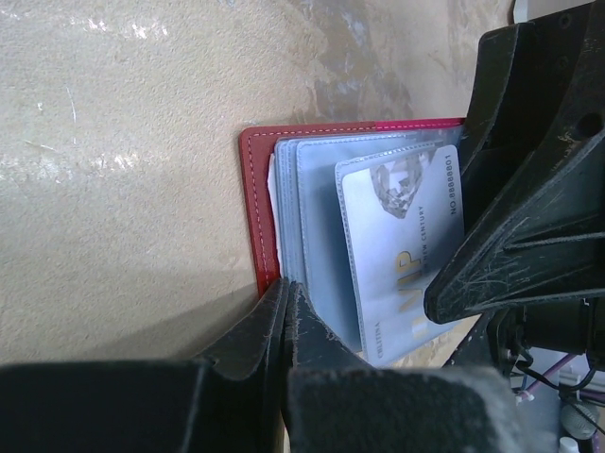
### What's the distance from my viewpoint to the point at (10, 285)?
roughly 8.8 centimetres

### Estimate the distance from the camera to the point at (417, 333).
roughly 16.4 centimetres

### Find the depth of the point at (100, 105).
roughly 10.3 centimetres

